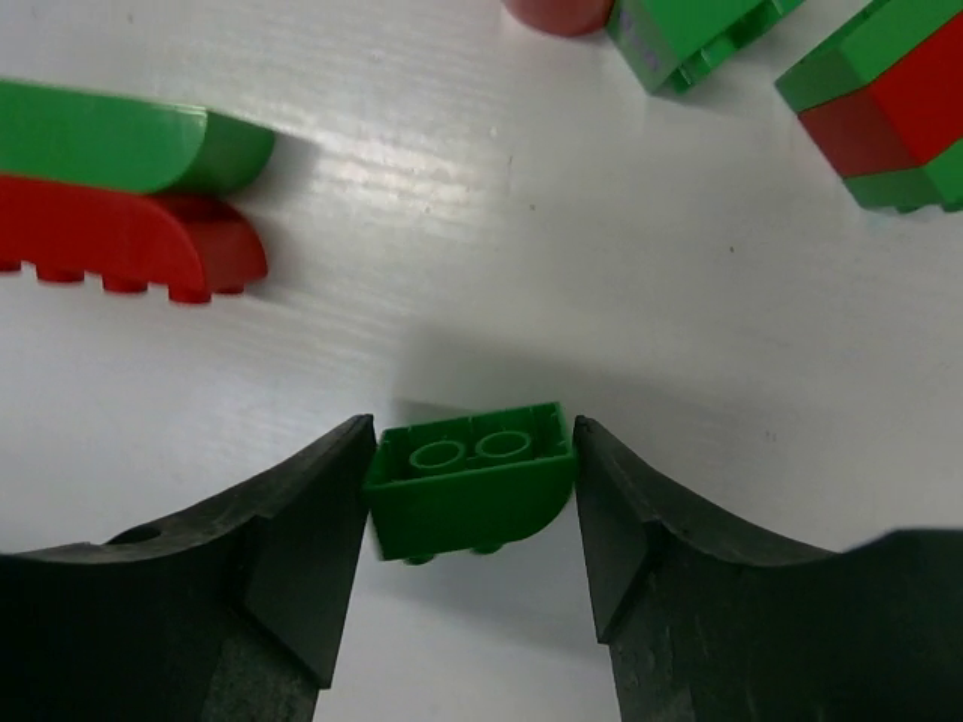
Input: If the photo were rotated 90 degrees clockwise, which would be further right: the green brick located at (888,29) or the green block located at (470,482)?
a. the green block b. the green brick
Output: b
Input: Someone named the side of the green block located at (470,482) that the green brick located at (888,29) is on and got it wrong. Which side did they name, left or right?
a. left b. right
Output: a
Input: Tallying items from right to left across the image, does the green block located at (470,482) get tallied before the green brick located at (888,29)?
a. no b. yes
Output: a
